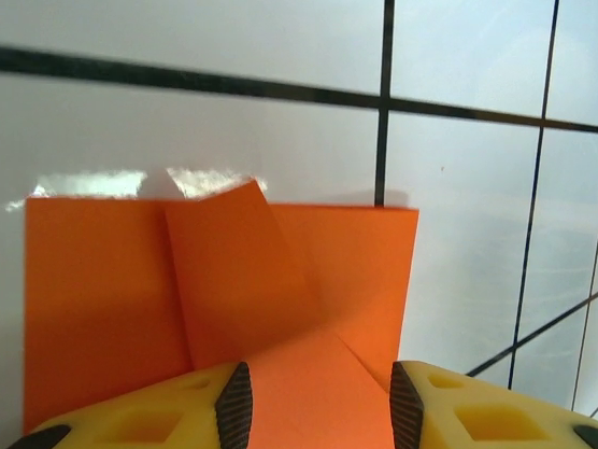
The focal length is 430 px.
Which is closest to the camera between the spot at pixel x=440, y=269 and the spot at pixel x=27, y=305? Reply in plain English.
The spot at pixel x=27, y=305 is in front.
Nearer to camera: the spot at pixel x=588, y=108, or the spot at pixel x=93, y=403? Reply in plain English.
That would be the spot at pixel x=93, y=403.
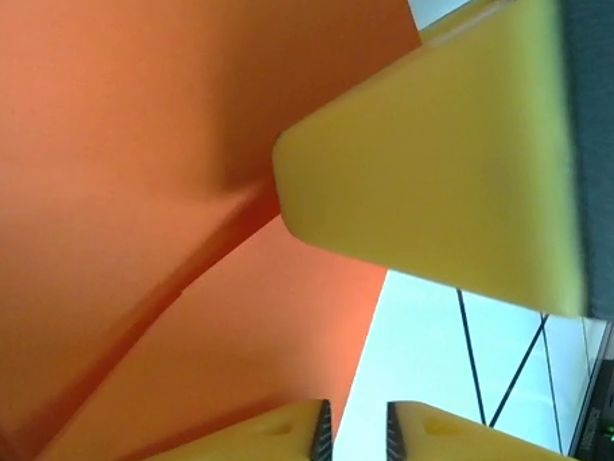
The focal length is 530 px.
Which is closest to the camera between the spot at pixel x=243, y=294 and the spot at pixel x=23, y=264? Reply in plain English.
The spot at pixel x=23, y=264 is in front.
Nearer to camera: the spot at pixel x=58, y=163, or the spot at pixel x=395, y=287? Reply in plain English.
That would be the spot at pixel x=58, y=163.
